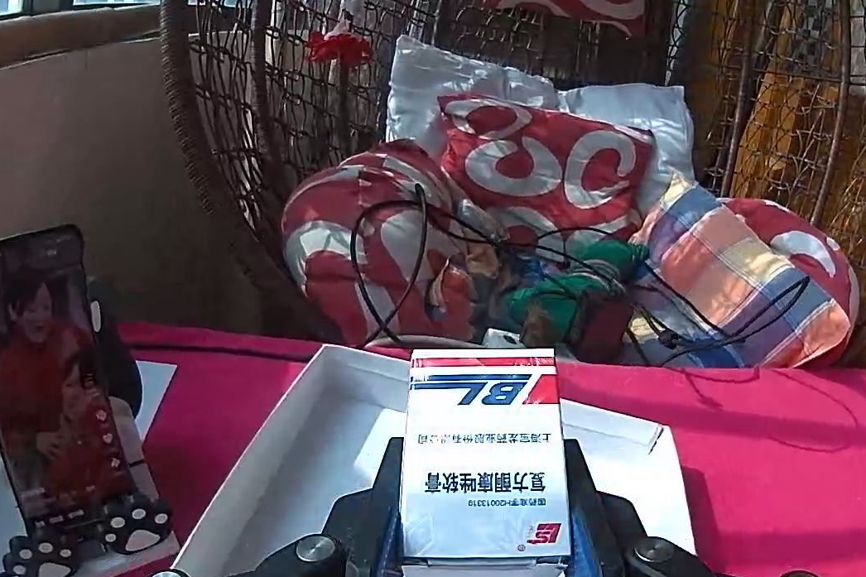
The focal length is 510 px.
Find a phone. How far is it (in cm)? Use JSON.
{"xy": [43, 372], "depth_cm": 18.5}
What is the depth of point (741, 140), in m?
0.804
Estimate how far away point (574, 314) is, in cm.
49.3
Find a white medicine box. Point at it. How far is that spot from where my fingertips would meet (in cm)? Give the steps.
Where the fingertips would meet: pixel (479, 465), depth: about 13.1 cm
White medicine box: pixel (484, 463), depth: about 9.6 cm
Forward = object depth - fingertip depth = 9.6 - 13.1 = -3.5 cm
Right of the fingertips: about 0.1 cm
Down from the fingertips: about -1.0 cm
Total distance = sqrt(forward^2 + right^2 + down^2) = sqrt((-3.5)^2 + 0.1^2 + (-1.0)^2) = 3.6 cm
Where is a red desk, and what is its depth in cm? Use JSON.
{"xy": [820, 455], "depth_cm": 38.7}
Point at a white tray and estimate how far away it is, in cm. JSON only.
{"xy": [256, 494], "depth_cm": 26.5}
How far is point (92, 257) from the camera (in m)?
0.448
